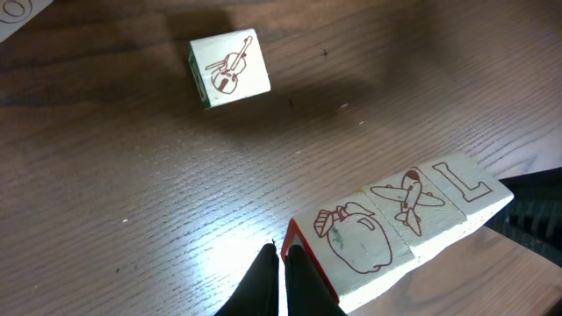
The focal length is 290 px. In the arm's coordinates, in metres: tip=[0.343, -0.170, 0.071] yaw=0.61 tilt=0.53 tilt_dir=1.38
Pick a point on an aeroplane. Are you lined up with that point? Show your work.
Aeroplane: pixel (408, 201)
Going straight down, the gripper lands at: (229, 202)
Offset right in the picture: about 0.046 m
Offset up in the picture: about 0.018 m
Picture right, in the arm's axes = (cos(yaw), sin(yaw)) = (cos(0.61), sin(0.61)) = (0.820, 0.573)
Picture up, in the arm's axes = (-sin(yaw), cos(yaw)) = (-0.573, 0.820)
Move = offset right * picture right + offset up * picture up = 0.046 * (0.820, 0.573) + 0.018 * (-0.573, 0.820) = (0.027, 0.041) m
New position = tip + move = (0.343, -0.170) + (0.027, 0.041) = (0.370, -0.129) m
Length of the move = sqrt(0.027^2 + 0.041^2) = 0.049 m
Lined up (within 0.02 m)? 0.049 >= 0.02, so no
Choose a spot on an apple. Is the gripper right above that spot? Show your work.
Apple: pixel (356, 241)
Going straight down, the gripper lands at: (229, 202)
Offset right in the picture: about 0.020 m
Offset up in the picture: about 0.009 m, ignoring height (the point only appears below the landing spot because of the viewpoint)
Picture right, in the arm's axes = (cos(yaw), sin(yaw)) = (cos(0.61), sin(0.61)) = (0.820, 0.573)
Picture up, in the arm's axes = (-sin(yaw), cos(yaw)) = (-0.573, 0.820)
Move = offset right * picture right + offset up * picture up = 0.020 * (0.820, 0.573) + 0.009 * (-0.573, 0.820) = (0.011, 0.019) m
New position = tip + move = (0.343, -0.170) + (0.011, 0.019) = (0.354, -0.151) m
Length of the move = sqrt(0.011^2 + 0.019^2) = 0.022 m
Lined up (within 0.02 m)? 0.022 >= 0.02, so no
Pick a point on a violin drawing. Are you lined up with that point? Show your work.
Violin drawing: pixel (230, 68)
Going straight down, the gripper lands at: (229, 202)
Offset right in the picture: about -0.005 m
Offset up in the picture: about 0.071 m
Picture right, in the arm's axes = (cos(yaw), sin(yaw)) = (cos(0.61), sin(0.61)) = (0.820, 0.573)
Picture up, in the arm's axes = (-sin(yaw), cos(yaw)) = (-0.573, 0.820)
Move = offset right * picture right + offset up * picture up = -0.005 * (0.820, 0.573) + 0.071 * (-0.573, 0.820) = (-0.045, 0.055) m
New position = tip + move = (0.343, -0.170) + (-0.045, 0.055) = (0.298, -0.115) m
Length of the move = sqrt((-0.045)^2 + 0.055^2) = 0.071 m
Lined up (within 0.02 m)? 0.071 >= 0.02, so no
